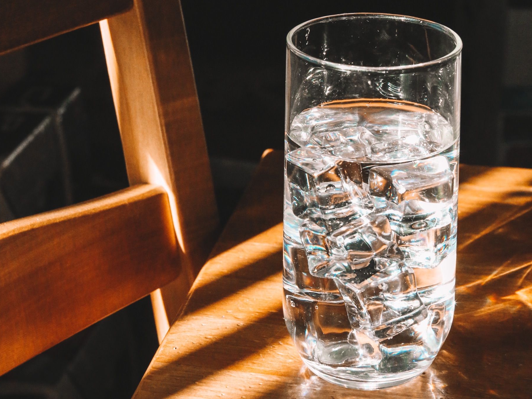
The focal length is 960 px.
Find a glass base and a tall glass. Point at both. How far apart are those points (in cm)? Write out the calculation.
Glass base: at (363, 377), depth ≈ 39.2 cm
Tall glass: at (371, 195), depth ≈ 37.6 cm
Gap in the image plane ≈ 7.5 cm
Depth gap = 39.2 - 37.6 = 1.6 cm
Straight-line distance = sqrt(gap in the image plane^2 + depth gap^2) = sqrt(7.5^2 + 1.6^2) = 7.7 cm
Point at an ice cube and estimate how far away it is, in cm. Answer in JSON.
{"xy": [381, 298], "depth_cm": 37.9}
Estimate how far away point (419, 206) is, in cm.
37.8
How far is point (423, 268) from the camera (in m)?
0.38
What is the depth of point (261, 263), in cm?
49.7
